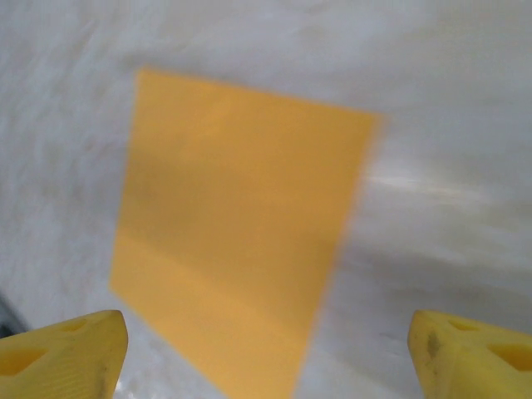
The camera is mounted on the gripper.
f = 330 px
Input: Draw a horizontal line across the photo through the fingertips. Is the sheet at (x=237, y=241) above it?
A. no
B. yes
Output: B
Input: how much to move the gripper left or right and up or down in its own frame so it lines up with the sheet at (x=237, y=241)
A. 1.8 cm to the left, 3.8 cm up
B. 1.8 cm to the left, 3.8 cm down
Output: B
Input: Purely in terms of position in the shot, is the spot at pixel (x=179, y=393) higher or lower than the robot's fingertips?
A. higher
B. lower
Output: B
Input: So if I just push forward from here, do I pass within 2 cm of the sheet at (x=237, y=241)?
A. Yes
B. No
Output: B
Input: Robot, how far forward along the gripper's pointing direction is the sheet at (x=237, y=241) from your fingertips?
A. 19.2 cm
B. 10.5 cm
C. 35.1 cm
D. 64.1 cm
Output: B
